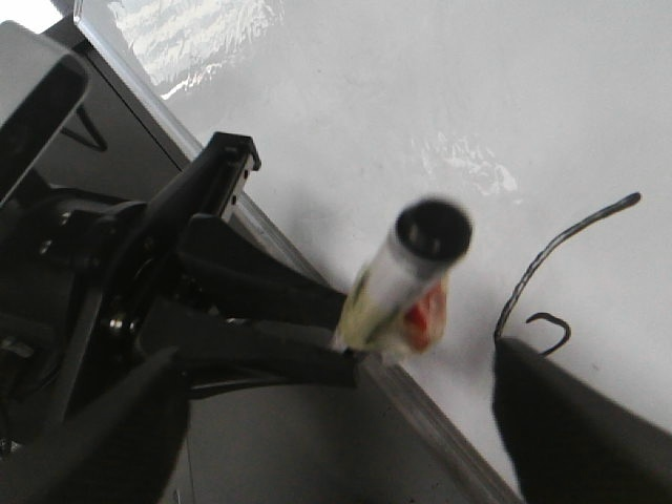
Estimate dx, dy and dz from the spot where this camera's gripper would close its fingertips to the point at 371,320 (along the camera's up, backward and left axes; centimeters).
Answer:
(0.8, -3.4, -0.8)

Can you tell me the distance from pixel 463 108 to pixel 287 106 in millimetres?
147

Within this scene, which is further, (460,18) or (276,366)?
(460,18)

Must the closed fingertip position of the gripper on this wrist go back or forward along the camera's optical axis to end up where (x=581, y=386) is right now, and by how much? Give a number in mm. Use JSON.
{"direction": "back", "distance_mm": 27}

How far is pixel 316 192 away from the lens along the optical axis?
32.6 centimetres

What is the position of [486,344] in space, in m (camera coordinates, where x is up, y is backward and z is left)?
(-0.047, -0.233, -0.066)

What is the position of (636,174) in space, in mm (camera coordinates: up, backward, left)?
(24, -187, -107)

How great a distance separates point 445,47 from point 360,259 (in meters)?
0.120

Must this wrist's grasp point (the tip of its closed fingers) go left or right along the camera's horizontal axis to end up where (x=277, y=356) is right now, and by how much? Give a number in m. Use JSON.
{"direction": "left", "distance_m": 0.021}

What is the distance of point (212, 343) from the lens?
0.551 ft

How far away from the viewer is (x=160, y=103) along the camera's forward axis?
51.0 centimetres

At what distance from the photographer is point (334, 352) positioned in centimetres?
17.4

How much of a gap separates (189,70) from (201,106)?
42mm

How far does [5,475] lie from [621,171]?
0.200 meters

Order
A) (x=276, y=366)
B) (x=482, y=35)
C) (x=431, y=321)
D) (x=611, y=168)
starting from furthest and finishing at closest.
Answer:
(x=482, y=35) → (x=611, y=168) → (x=276, y=366) → (x=431, y=321)

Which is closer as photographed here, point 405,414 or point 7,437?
point 7,437

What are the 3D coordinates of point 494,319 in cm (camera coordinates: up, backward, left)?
(-3.5, -23.0, -6.9)

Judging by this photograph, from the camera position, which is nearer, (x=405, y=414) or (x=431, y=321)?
(x=431, y=321)

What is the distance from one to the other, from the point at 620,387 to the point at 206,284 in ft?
0.515

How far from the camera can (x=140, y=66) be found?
21.73 inches

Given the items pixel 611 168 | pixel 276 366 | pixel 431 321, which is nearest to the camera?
pixel 431 321

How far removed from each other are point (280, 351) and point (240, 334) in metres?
0.014

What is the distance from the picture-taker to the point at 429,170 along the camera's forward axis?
0.257m

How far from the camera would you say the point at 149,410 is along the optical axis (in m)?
0.094

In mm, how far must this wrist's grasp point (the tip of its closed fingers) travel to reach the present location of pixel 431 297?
37

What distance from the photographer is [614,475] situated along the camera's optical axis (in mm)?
71

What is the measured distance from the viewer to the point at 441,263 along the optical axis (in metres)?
0.109
